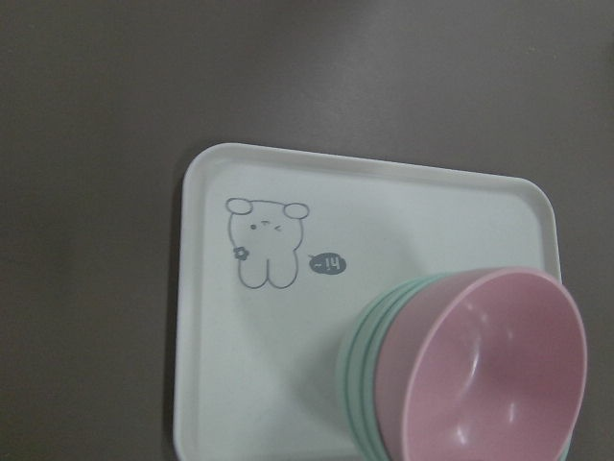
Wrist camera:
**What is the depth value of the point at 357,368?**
0.241 metres

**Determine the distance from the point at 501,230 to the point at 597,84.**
0.207 metres

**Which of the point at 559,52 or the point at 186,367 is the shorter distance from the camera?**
the point at 186,367

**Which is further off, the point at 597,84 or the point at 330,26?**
the point at 597,84

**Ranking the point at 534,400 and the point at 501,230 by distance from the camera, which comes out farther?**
the point at 501,230

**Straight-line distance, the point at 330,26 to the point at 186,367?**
0.281 metres

